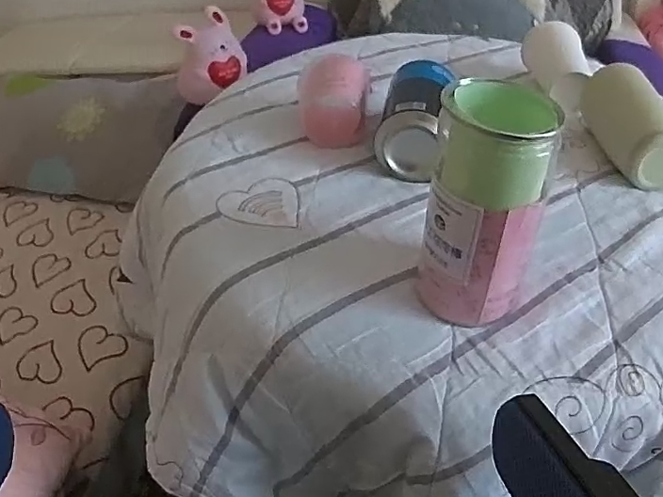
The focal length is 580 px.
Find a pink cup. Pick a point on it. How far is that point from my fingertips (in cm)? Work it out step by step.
Where the fingertips would meet: at (247, 384), depth ≈ 13.1 cm
Pink cup: at (335, 101), depth ≈ 46.9 cm
Forward = object depth − fingertip depth = 46.9 − 13.1 = 33.8 cm
Right of the fingertips ≈ 7.3 cm
Down from the fingertips ≈ -14.4 cm
Distance = √(forward² + right² + down²) = √(33.8² + 7.3² + (-14.4)²) = 37.5 cm
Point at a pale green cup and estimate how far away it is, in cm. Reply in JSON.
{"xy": [634, 126], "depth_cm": 39.0}
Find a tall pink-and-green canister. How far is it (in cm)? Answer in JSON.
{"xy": [488, 200], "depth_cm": 27.4}
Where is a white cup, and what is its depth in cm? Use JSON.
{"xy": [552, 53], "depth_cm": 50.8}
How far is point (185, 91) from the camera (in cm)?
88.6
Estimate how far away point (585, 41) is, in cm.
107.7
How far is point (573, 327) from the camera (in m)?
0.310
